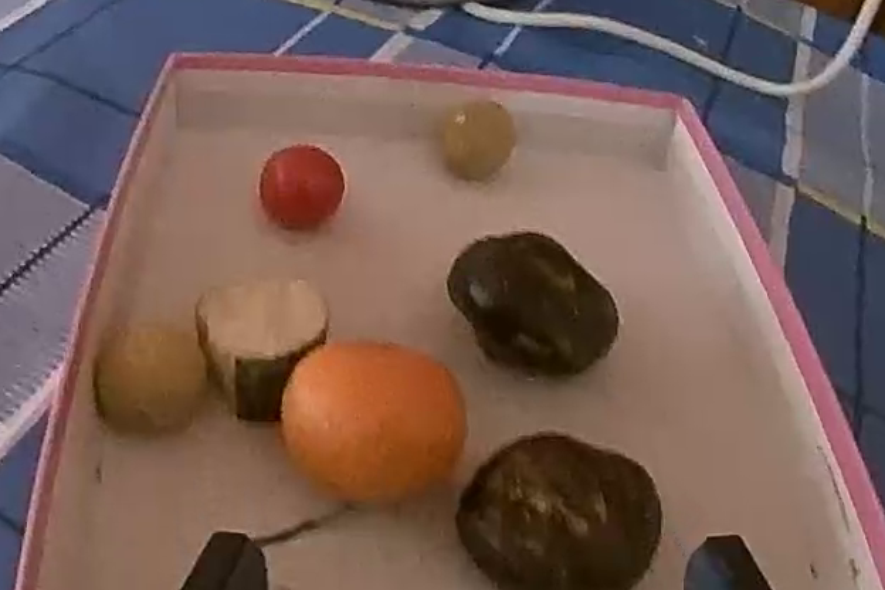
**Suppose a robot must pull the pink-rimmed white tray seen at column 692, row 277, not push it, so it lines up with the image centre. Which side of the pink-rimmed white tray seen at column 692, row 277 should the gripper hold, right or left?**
left

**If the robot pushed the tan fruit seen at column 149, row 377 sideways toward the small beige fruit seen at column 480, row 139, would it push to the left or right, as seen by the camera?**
right

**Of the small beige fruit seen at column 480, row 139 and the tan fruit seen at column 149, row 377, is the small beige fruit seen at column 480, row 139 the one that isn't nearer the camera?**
yes

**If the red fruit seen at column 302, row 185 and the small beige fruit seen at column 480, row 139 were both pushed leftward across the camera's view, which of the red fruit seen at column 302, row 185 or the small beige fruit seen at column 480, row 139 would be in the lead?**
the red fruit

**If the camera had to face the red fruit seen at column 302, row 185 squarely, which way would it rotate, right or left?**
left

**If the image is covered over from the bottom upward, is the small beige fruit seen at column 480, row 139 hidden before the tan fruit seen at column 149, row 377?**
no

